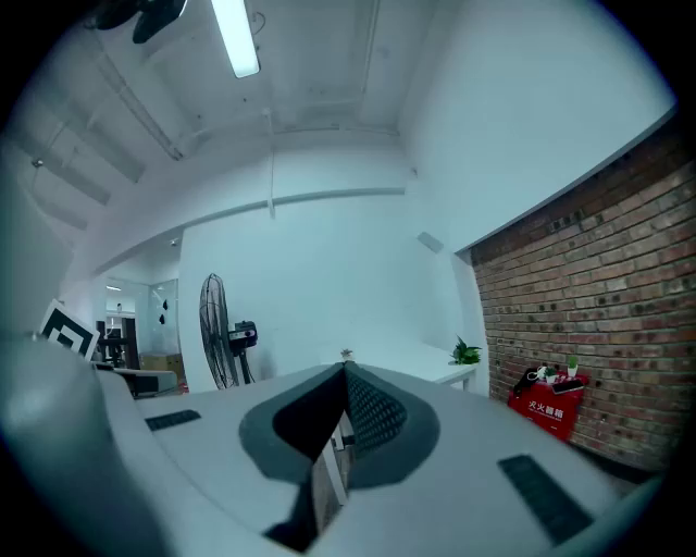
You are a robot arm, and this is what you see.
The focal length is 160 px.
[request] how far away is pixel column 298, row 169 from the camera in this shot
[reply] 127.3 cm
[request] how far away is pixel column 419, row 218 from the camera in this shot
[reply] 135.5 cm
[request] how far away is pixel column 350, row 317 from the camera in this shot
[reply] 116.9 cm
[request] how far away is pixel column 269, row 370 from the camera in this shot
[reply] 103.1 cm
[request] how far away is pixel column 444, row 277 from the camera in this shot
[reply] 125.4 cm
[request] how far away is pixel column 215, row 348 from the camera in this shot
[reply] 60.0 cm
